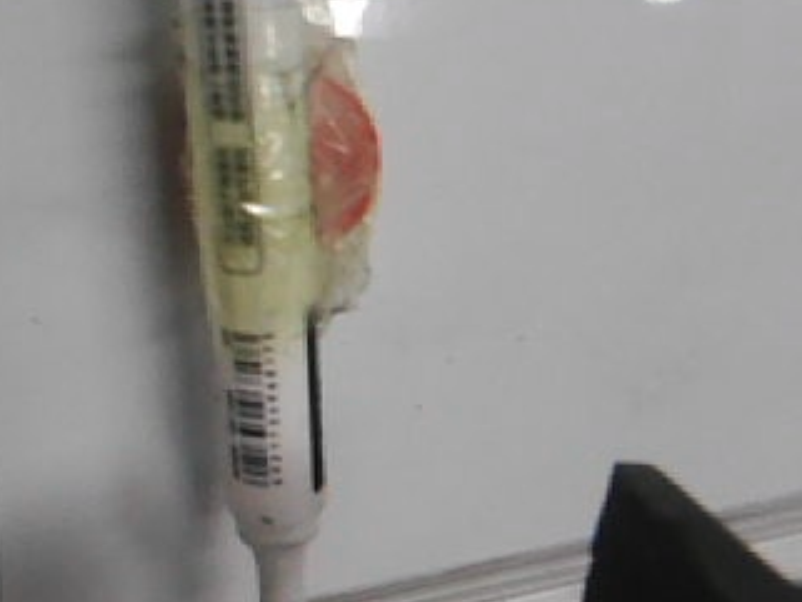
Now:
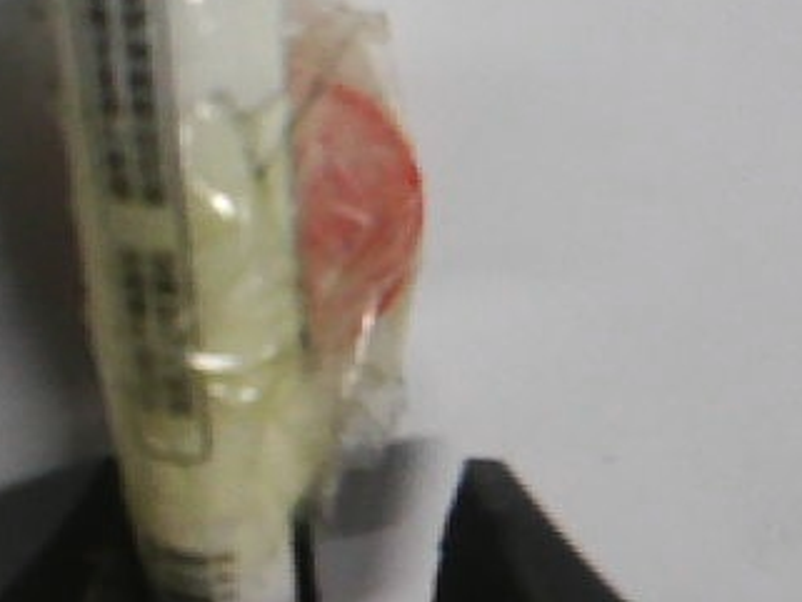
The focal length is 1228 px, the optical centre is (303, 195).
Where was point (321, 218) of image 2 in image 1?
[321, 147]
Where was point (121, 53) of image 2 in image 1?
[221, 40]
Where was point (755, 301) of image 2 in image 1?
[604, 224]
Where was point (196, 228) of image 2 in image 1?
[256, 135]
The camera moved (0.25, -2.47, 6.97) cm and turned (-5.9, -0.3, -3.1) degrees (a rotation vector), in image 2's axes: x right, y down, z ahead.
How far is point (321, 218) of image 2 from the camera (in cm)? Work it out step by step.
In image 1: (321, 147)
Lens distortion: small
Without the rotation = (321, 147) rotated by (5.9, 0.3, 3.1) degrees = (334, 21)
Disparity in y = 21 - 218 = -197 px
Pixels from centre = 21 - 195 = -174 px
Depth = (focal length * move down - pixels from centre * move ahead) / disparity = (1228 * (-2.47) - (-174) * 6.97) / (-197) = (-3033.16 - (-1212.78)) / (-197) = -1820.38 / (-197) = 9.2 cm
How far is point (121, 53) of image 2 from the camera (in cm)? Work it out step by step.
In image 1: (221, 40)
Lens distortion: small
Without the rotation = (221, 40) rotated by (5.9, 0.3, 3.1) degrees = (238, -95)
Disparity in y = -95 - 53 = -148 px
Pixels from centre = -95 - 195 = -290 px
Depth = (focal length * move down - pixels from centre * move ahead) / disparity = (1228 * (-2.47) - (-290) * 6.97) / (-148) = (-3033.16 - (-2021.3)) / (-148) = -1011.86 / (-148) = 6.8 cm
